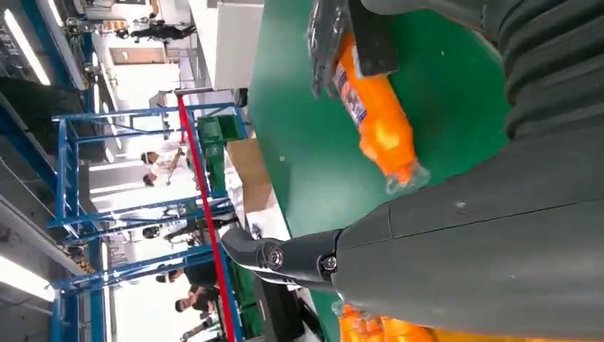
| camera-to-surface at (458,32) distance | 34.9 cm |
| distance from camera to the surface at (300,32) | 71.5 cm |
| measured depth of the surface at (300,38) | 72.0 cm |
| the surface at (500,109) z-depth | 32.0 cm |
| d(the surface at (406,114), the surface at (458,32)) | 12.2 cm |
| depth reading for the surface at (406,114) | 43.9 cm |
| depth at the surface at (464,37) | 34.4 cm |
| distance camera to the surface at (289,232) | 95.9 cm |
